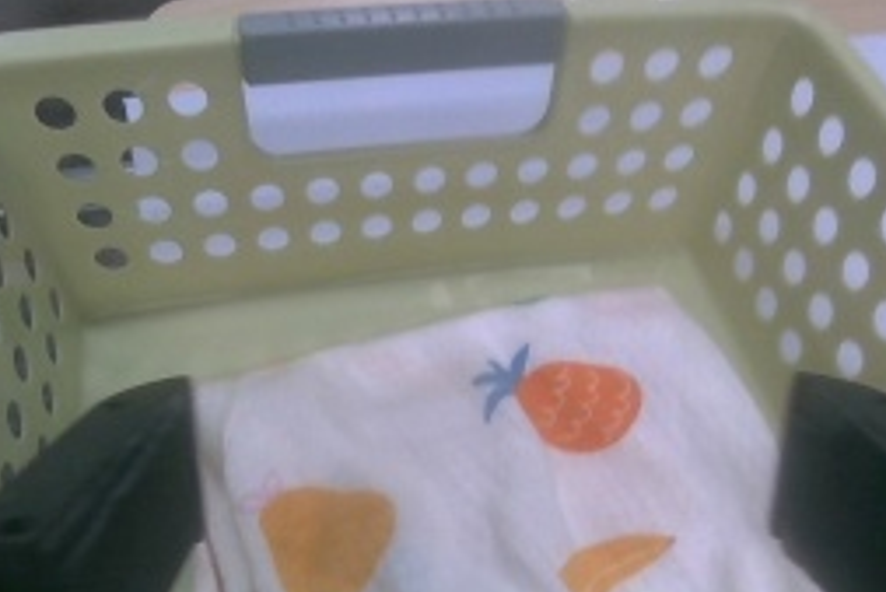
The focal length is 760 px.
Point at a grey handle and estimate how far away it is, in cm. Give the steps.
Position in the image: (400, 40)
Endpoints: (243, 50), (561, 29)
Apparent span = sqrt((561 - 243)**2 + (50 - 29)**2) = 319 px
True span ~ 7.6 cm
Depth = focal length * true span / apparent span = 760 * 7.6 / 319 = 18.1 cm
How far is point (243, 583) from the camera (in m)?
0.161
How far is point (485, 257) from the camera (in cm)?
23.8
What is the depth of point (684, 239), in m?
0.247
